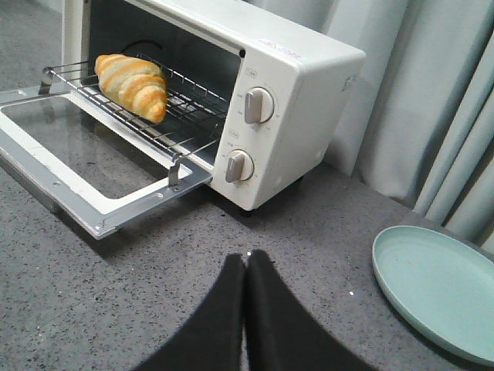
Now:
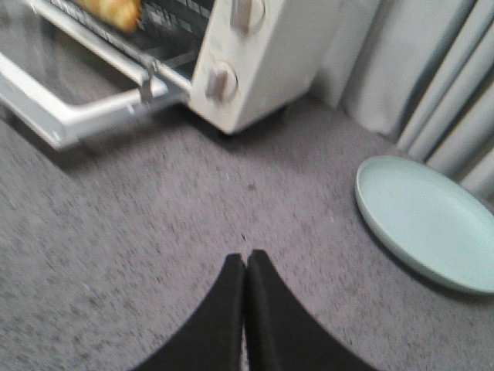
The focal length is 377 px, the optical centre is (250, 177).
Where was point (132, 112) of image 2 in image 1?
[162, 198]
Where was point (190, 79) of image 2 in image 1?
[213, 163]
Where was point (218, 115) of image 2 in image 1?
[238, 196]
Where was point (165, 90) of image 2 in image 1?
[191, 175]
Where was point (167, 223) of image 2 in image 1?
[194, 305]
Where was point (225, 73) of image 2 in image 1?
[242, 160]
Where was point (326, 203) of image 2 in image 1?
[344, 275]
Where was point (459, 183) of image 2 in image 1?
[481, 246]
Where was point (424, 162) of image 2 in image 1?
[443, 227]
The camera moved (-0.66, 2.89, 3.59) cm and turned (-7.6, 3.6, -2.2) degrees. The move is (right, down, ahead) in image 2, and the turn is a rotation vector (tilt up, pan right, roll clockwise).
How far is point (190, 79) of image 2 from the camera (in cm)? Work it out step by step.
Same point in image 1: (213, 163)
Lens distortion: small
With the camera's turn undone = (213, 163) rotated by (7.6, -3.6, 2.2) degrees = (190, 110)
Parallax in y = 110 − 79 = 31 px
Pixels from centre = 110 − 177 = -67 px
Depth = (focal length × move down − pixels from centre × move ahead) ÷ parallax = (377 × 2.89 − (-67) × 3.59) ÷ 31 = (1089.53 − (-240.53)) ÷ 31 = 1330.06 ÷ 31 = 42.9 cm
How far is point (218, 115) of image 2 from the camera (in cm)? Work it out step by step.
Same point in image 1: (238, 196)
Lens distortion: small
With the camera's turn undone = (238, 196) rotated by (7.6, -3.6, 2.2) degrees = (214, 145)
Parallax in y = 145 − 115 = 30 px
Pixels from centre = 145 − 177 = -32 px
Depth = (focal length × move down − pixels from centre × move ahead) ÷ parallax = (377 × 2.89 − (-32) × 3.59) ÷ 30 = (1089.53 − (-114.88)) ÷ 30 = 1204.41 ÷ 30 = 40.1 cm
